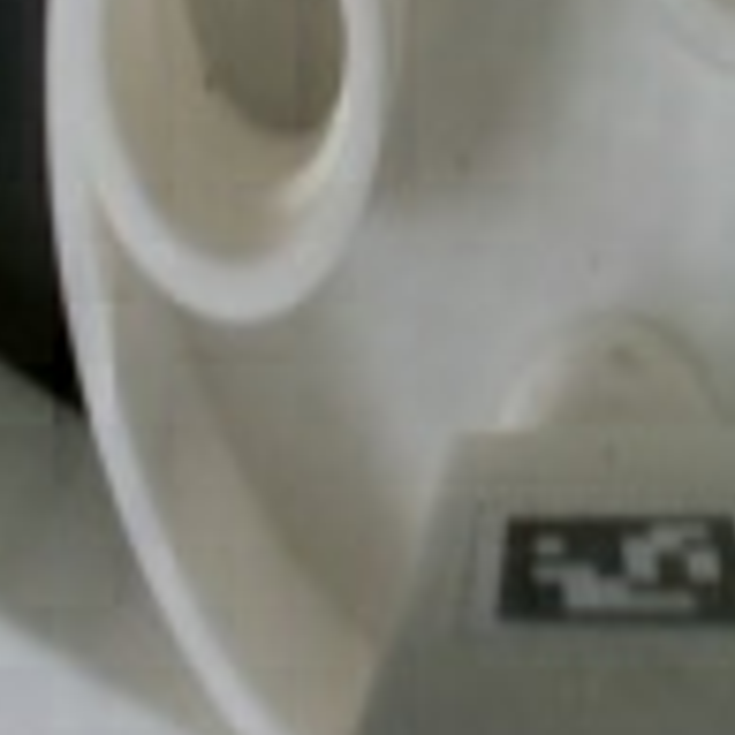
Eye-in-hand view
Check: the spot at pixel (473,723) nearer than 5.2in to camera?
Yep.

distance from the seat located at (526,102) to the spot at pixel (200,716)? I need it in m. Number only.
0.058

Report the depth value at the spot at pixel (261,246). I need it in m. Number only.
0.140

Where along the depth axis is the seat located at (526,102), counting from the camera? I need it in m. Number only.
0.147

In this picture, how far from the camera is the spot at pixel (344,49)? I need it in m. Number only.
0.152

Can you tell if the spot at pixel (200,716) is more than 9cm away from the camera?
Yep.

